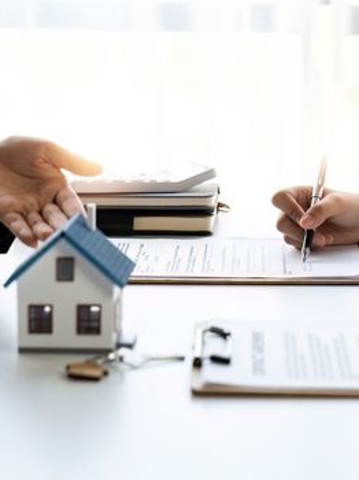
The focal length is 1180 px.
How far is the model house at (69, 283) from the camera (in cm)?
115.4
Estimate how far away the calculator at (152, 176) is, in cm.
169.6
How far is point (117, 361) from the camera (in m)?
1.15
